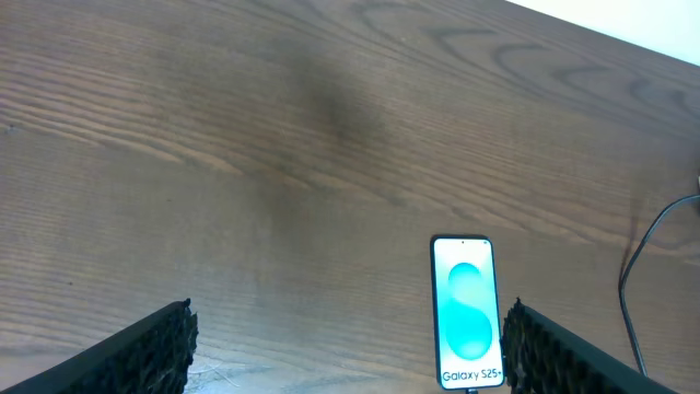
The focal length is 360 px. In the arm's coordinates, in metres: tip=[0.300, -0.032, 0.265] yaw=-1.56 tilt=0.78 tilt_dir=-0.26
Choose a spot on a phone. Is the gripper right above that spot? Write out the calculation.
Phone: at (465, 297)
Where the gripper would land: (279, 306)
Error right in the picture ≈ 0.199 m
Error up in the picture ≈ 0.012 m
Picture right, in the arm's axes = (cos(yaw), sin(yaw)) = (cos(-1.56), sin(-1.56)) = (0.011, -1.000)
Picture up, in the arm's axes = (-sin(yaw), cos(yaw)) = (1.000, 0.011)
Move = error right × picture right + error up × picture up = 0.199 × (0.011, -1.000) + 0.012 × (1.000, 0.011) = (0.014, -0.199) m
Target = tip + move = (0.300, -0.032) + (0.014, -0.199) = (0.314, -0.231) m
Length of the move = √(0.014² + (-0.199)²) = 0.199 m
Lined up (within 0.02 m)? 0.199 ≥ 0.02, so no
